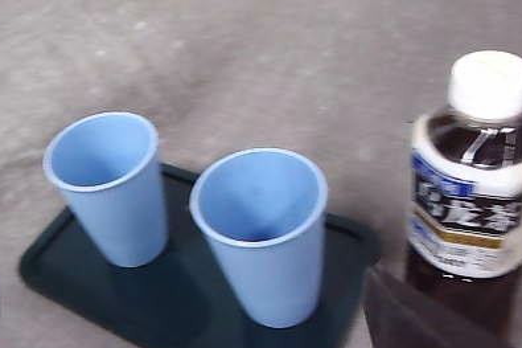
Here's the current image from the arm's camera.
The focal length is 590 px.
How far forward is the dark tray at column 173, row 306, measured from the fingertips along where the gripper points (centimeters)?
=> 26.8 cm
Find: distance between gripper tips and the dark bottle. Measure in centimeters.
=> 19.9 cm
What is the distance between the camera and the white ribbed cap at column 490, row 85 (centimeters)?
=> 26.1 cm
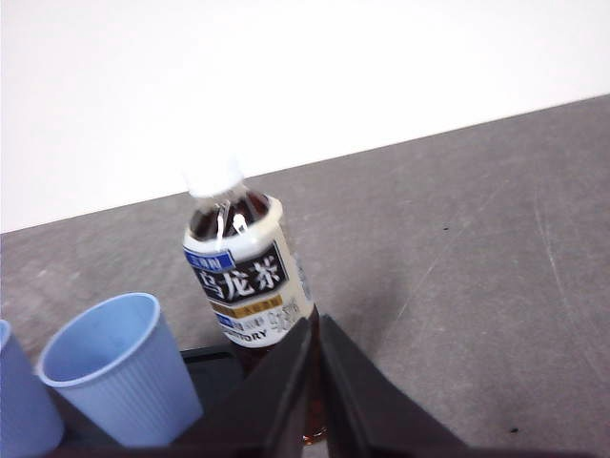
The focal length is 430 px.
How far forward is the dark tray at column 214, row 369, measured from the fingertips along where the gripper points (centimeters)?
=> 20.7 cm
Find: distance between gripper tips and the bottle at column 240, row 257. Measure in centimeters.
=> 11.8 cm
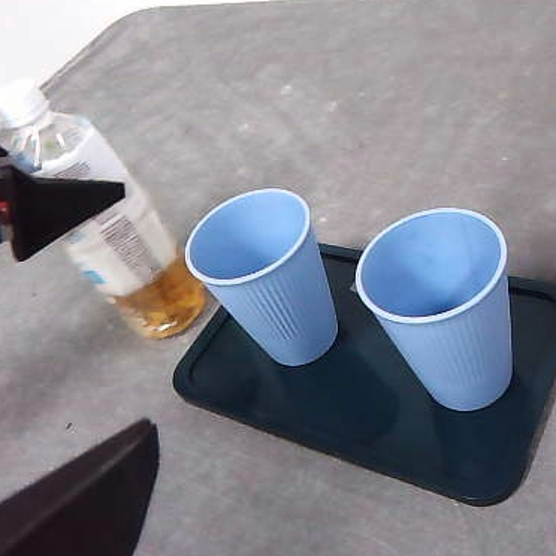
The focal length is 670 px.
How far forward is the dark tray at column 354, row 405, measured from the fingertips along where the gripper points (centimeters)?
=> 27.7 cm
